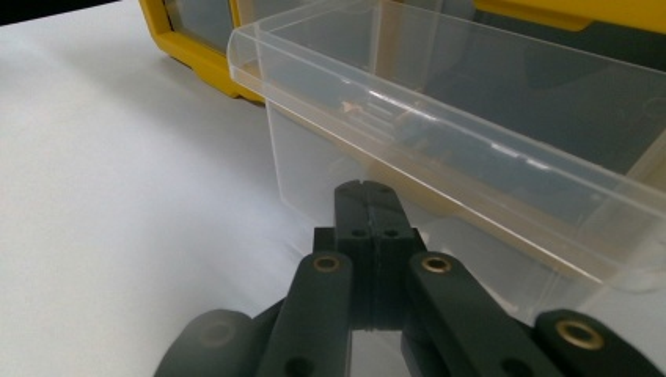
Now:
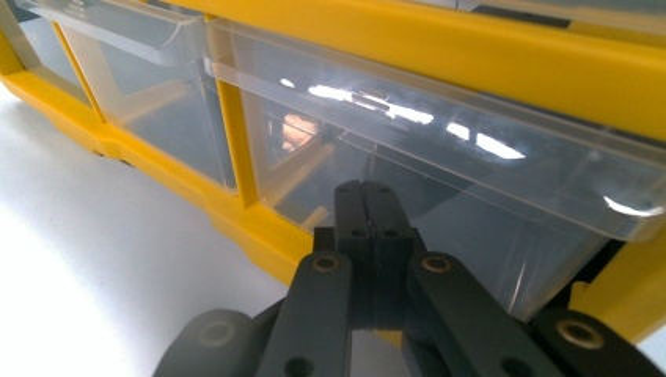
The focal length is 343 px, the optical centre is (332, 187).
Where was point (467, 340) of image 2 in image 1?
on the gripper
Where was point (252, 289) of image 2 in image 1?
hidden
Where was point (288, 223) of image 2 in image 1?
hidden
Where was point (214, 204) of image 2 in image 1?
hidden
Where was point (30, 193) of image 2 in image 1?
[190, 122]
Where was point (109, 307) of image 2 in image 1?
[266, 198]
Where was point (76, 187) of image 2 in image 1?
[221, 120]
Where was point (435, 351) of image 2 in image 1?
on the gripper
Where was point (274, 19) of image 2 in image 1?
out of view
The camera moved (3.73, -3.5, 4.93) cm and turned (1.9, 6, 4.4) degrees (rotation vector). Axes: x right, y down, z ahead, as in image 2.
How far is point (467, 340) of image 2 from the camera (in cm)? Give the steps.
In image 1: it moves with the camera, so can't triangulate
Depth by eye: about 5.1 cm
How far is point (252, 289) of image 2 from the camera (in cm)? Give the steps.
In image 1: hidden, so can't triangulate
Depth by eye: about 15.2 cm
